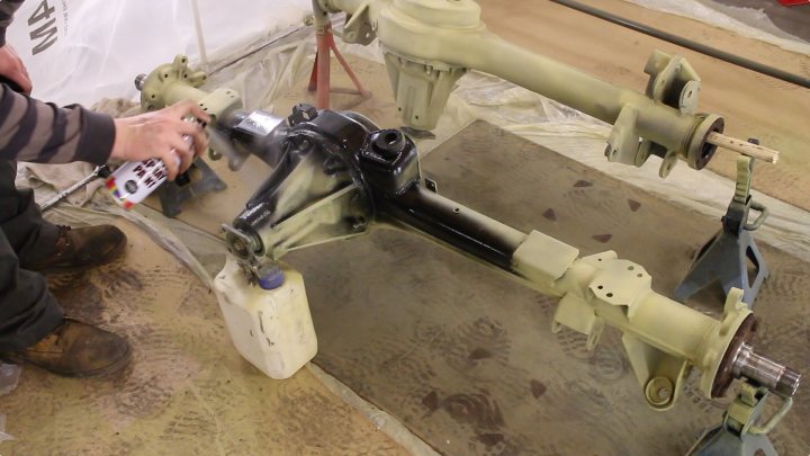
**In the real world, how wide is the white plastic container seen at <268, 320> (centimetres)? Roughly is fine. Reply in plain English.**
The white plastic container seen at <268, 320> is approximately 18 centimetres in width.

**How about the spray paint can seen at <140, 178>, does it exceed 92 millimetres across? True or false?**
False

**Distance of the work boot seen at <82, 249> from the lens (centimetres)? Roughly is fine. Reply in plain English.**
Looking through the camera, the work boot seen at <82, 249> is about 249 centimetres away.

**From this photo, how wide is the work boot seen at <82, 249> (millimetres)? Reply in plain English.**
Side to side, the width of the work boot seen at <82, 249> is about 98 millimetres.

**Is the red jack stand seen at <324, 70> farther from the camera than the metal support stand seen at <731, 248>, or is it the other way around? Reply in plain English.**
Between the red jack stand seen at <324, 70> and the metal support stand seen at <731, 248>, the greater distance from the camera belongs to the red jack stand.

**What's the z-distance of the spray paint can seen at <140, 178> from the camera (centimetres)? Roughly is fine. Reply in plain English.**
In camera coordinates, the spray paint can seen at <140, 178> has a depth of 197 centimetres.

